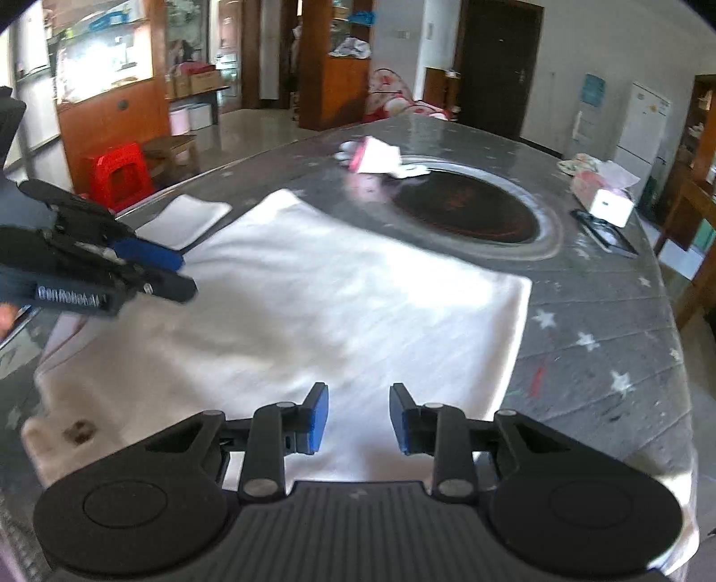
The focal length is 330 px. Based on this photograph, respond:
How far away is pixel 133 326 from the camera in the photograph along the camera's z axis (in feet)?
0.685

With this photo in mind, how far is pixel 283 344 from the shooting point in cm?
21.5

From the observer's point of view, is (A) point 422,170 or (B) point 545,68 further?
(B) point 545,68

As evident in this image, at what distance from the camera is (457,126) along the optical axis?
0.817m

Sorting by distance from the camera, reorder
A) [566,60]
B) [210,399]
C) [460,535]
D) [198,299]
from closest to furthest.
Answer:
[460,535] → [210,399] → [198,299] → [566,60]

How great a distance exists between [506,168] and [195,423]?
26.99 inches

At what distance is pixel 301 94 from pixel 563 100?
309.1 centimetres

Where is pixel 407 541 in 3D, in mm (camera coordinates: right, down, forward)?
(8, 36, 42)

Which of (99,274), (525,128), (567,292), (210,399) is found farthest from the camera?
(525,128)

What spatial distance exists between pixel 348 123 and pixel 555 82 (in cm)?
264.6

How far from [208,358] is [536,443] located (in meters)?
0.193

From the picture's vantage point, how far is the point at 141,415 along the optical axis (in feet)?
0.535

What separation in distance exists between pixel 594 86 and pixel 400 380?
4.406 meters

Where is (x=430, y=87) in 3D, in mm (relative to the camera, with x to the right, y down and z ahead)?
(850, -2591, 3190)

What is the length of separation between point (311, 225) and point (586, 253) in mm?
352

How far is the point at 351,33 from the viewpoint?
2.790 m

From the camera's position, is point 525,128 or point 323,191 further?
point 525,128

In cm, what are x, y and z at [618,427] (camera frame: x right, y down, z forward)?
(19.7, 8.9, 18.1)

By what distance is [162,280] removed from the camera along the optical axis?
176mm

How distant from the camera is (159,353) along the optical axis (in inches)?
7.74

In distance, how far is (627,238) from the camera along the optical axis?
0.423 m

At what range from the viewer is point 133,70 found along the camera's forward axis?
4.146 feet

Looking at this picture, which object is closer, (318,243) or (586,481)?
(586,481)
